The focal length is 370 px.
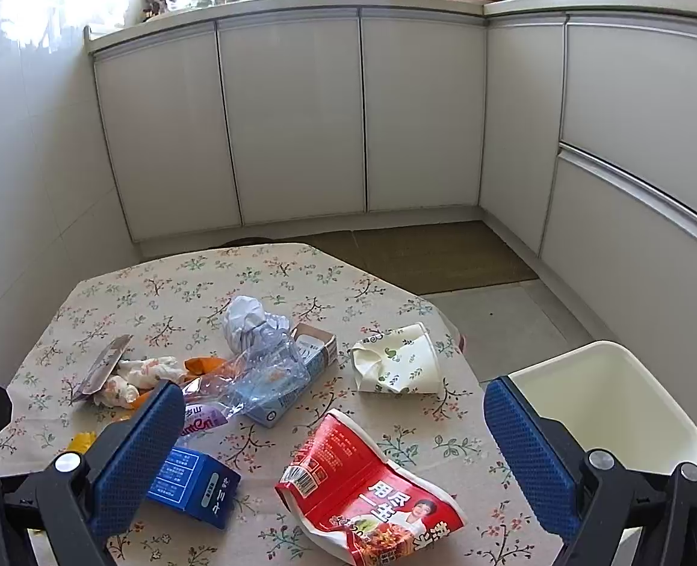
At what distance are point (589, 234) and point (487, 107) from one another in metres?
0.577

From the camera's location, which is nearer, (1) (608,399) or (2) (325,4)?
(1) (608,399)

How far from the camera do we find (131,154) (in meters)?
0.947

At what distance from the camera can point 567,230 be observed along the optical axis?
77.8 centimetres

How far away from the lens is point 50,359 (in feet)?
1.303

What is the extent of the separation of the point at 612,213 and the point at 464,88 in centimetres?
63.0

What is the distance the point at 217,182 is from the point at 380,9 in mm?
715

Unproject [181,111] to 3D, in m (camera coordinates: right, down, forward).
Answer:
(-0.479, -0.497, 0.914)

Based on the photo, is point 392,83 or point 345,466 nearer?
point 345,466

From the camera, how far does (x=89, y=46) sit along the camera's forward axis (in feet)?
2.351

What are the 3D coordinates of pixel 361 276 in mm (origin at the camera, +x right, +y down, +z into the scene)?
(19, -10, 558)

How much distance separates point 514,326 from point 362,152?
2.183ft

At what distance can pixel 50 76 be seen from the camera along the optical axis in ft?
1.897

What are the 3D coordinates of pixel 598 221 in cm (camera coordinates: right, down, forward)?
(54.1, -13.1, 66.1)

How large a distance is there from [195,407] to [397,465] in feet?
0.584

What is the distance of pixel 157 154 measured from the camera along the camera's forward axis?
96.7cm

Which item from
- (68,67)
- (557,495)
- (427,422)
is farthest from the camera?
(68,67)

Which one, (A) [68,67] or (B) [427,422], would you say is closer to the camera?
(B) [427,422]

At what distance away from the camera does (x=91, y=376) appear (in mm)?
337

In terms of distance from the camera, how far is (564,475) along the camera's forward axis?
0.065m

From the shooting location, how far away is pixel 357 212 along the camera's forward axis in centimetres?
119.0

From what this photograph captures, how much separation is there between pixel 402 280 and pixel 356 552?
0.856 meters

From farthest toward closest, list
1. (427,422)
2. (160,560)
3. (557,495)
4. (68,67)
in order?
(68,67), (427,422), (160,560), (557,495)
